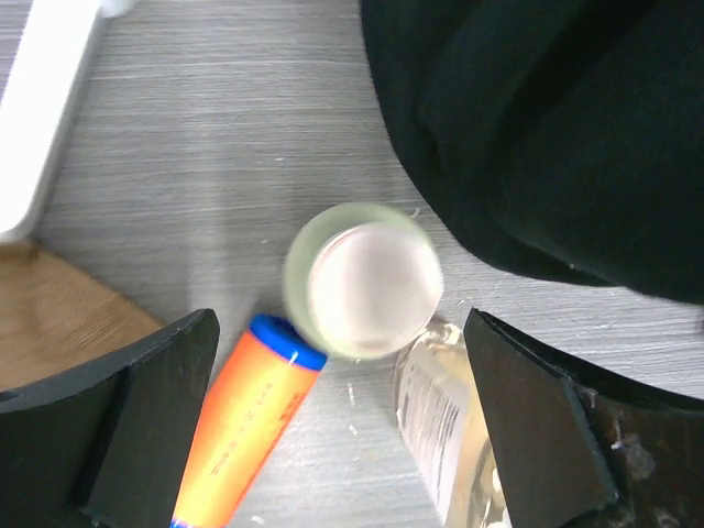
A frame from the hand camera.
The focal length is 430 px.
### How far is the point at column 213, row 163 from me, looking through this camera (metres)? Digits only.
0.293

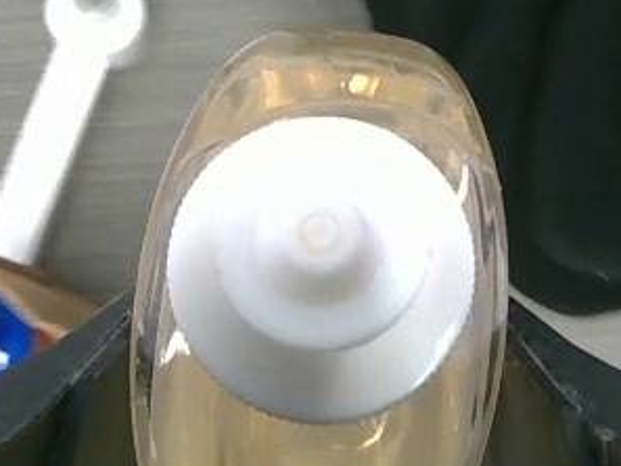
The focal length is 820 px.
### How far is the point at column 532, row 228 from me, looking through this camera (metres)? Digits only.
0.386

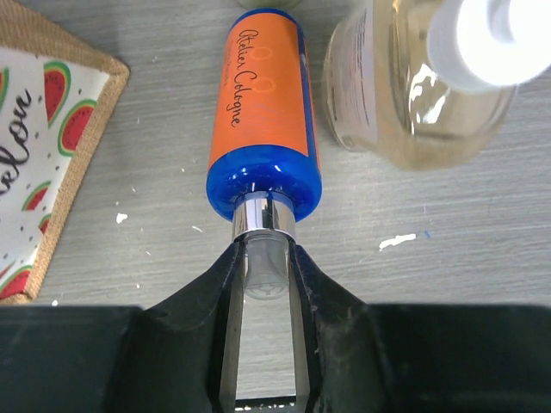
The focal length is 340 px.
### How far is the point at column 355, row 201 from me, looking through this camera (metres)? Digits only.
0.282

